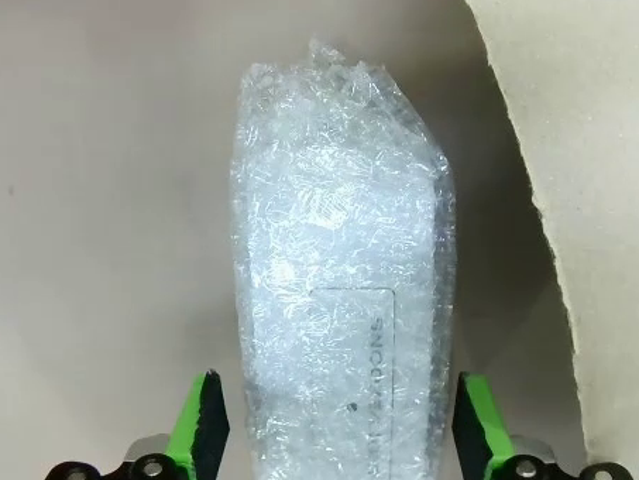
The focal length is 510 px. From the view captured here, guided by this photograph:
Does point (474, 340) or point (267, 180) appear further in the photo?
point (474, 340)

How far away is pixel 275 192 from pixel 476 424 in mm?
72

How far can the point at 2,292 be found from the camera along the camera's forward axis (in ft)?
0.74

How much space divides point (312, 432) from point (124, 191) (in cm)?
13.4

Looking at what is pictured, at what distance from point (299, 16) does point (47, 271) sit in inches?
6.36

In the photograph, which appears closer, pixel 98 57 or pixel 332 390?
pixel 332 390

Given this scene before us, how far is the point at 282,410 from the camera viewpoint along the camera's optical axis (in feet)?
0.41

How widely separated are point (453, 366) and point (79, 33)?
0.21 metres

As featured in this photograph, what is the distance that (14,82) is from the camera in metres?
0.20

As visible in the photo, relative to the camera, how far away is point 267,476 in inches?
5.06

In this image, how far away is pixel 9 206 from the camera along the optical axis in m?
0.22

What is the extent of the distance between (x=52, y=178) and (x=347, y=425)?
6.72 inches

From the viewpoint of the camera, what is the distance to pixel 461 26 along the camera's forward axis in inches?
6.86

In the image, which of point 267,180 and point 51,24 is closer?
point 267,180

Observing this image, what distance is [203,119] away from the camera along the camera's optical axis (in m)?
0.20

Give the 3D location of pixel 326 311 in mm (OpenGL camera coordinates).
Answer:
(2, -17, -119)

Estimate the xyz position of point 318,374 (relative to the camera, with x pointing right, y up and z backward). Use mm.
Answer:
(0, -33, -122)

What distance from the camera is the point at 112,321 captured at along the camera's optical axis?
0.22m

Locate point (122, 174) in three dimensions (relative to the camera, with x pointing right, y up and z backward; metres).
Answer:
(-0.083, 0.028, -0.204)

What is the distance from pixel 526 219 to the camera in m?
0.19

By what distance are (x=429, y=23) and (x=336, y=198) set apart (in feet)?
0.33
